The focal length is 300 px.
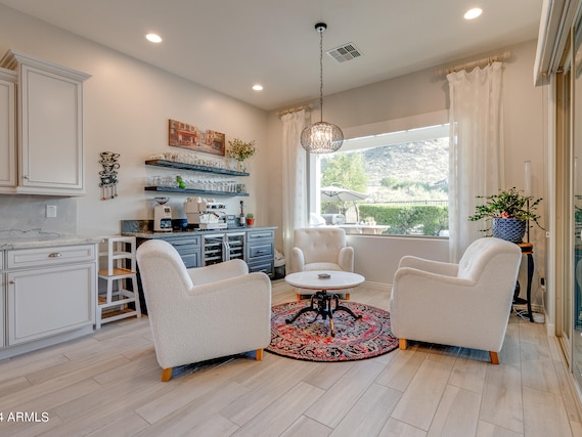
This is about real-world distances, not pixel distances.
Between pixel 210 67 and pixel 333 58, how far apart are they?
1.63 m

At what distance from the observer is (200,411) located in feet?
5.72

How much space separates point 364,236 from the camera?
15.0ft

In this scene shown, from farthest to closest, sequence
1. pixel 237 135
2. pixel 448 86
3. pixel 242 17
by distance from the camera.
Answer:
pixel 237 135 → pixel 448 86 → pixel 242 17

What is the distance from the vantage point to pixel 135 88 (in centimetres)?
386

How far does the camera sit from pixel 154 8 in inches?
115

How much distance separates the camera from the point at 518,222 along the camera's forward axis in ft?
9.59

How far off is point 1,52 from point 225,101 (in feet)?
8.65

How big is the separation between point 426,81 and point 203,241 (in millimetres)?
3638

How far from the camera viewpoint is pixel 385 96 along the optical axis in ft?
14.4

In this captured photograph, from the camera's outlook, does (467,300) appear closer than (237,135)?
Yes

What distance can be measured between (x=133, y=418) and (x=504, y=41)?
4841mm

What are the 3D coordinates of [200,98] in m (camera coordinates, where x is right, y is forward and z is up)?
(-1.34, 4.60, 1.80)

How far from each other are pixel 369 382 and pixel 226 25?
3.52 m

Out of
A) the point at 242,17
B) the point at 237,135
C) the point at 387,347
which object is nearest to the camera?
the point at 387,347

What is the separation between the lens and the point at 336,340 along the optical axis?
2.62 metres

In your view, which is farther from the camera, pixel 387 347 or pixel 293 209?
pixel 293 209

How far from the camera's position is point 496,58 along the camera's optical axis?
3433 millimetres

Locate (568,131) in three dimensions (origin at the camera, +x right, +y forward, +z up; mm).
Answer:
(2235, 2354, 700)

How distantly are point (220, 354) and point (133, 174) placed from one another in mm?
2670

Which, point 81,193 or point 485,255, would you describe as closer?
point 485,255

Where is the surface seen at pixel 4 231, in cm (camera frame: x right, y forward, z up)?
(-264, 290, -12)

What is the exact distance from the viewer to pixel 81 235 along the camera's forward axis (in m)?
3.29
